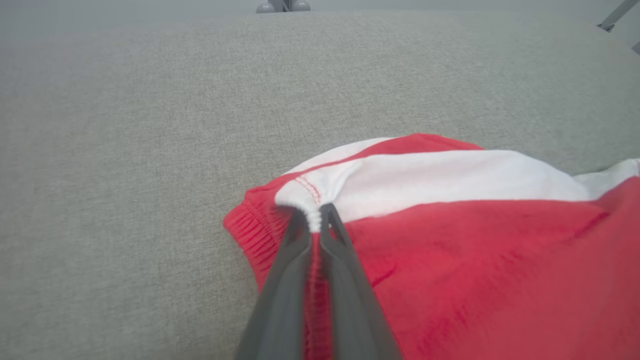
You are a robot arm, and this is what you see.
How far is point [459, 149] from me, looking through this camera (cm)?
16 cm
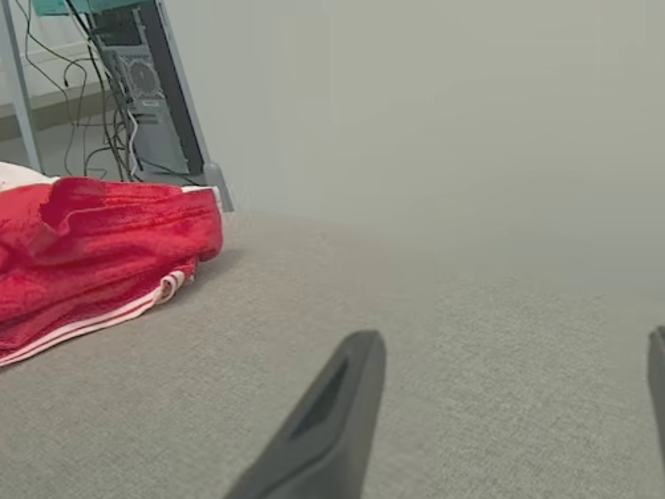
How far is point [98, 206] from me, looking through this camera (cm)?
50 cm
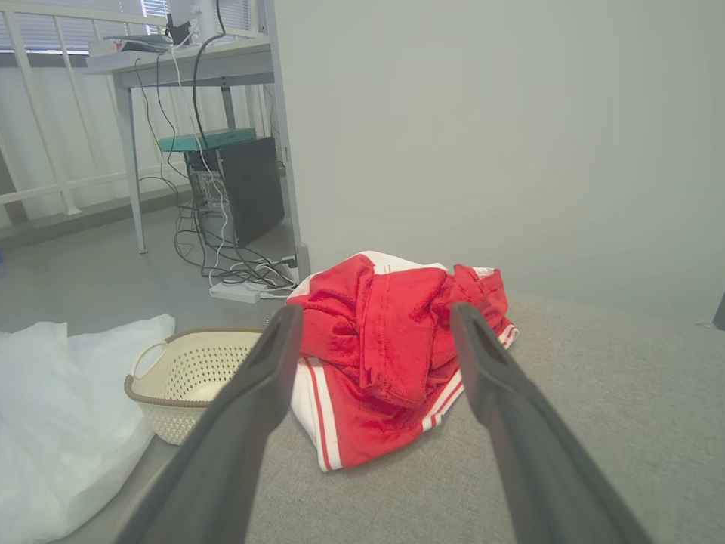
How far is point [30, 29] from me, looking through this camera (cm)?
193 cm
